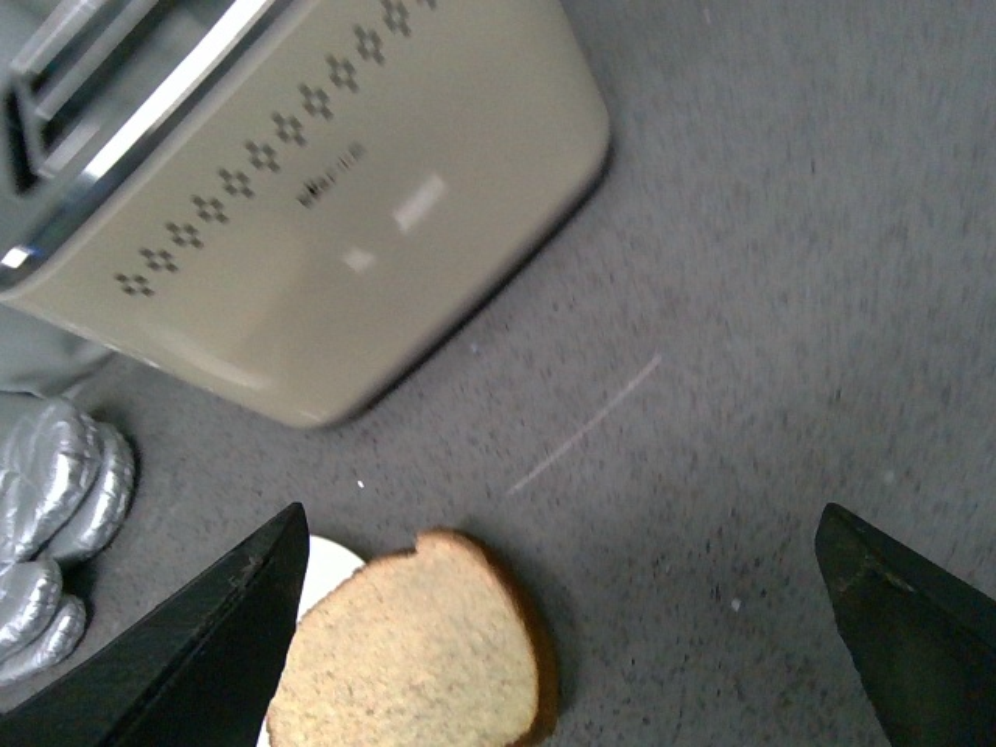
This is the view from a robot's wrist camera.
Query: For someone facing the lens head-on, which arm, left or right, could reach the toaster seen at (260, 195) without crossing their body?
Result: right
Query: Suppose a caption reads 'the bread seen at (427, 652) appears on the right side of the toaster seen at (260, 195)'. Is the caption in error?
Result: no
